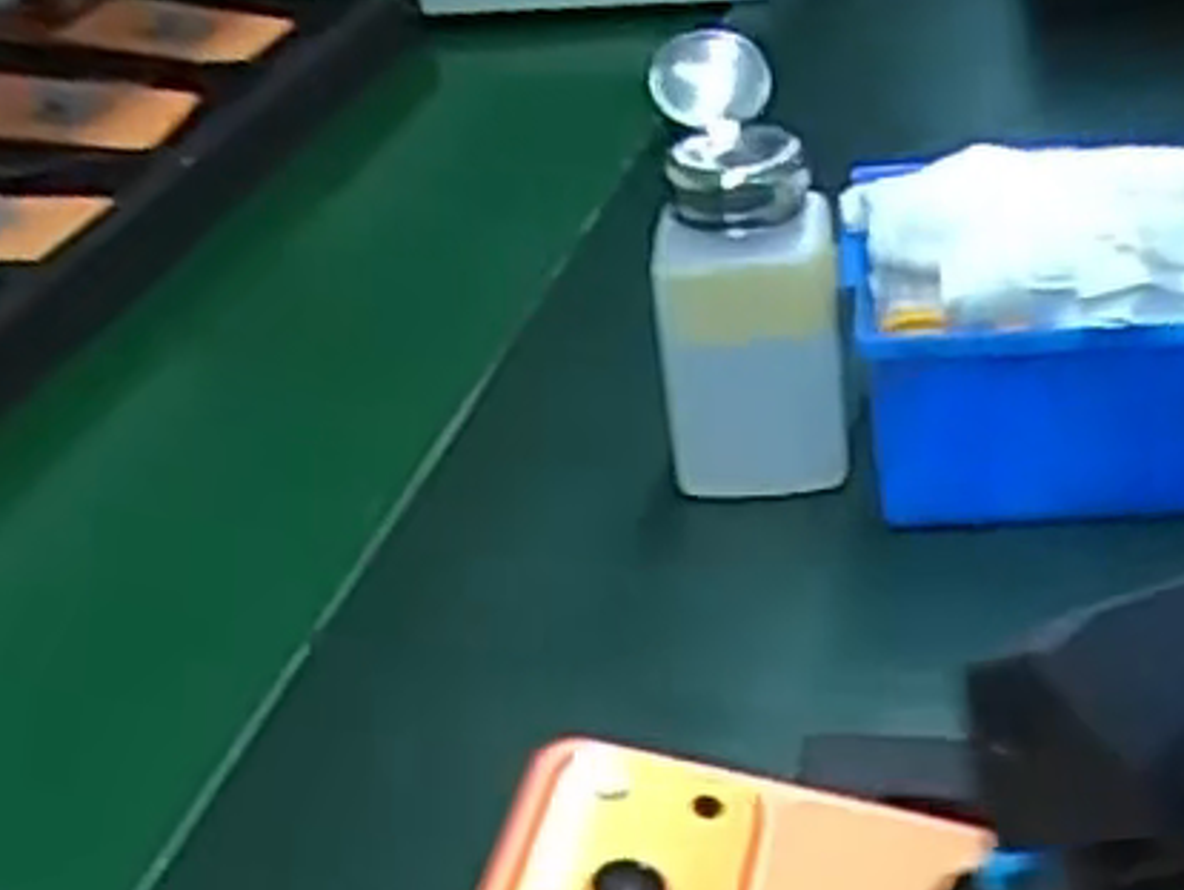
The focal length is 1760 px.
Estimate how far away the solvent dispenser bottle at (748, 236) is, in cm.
52.6
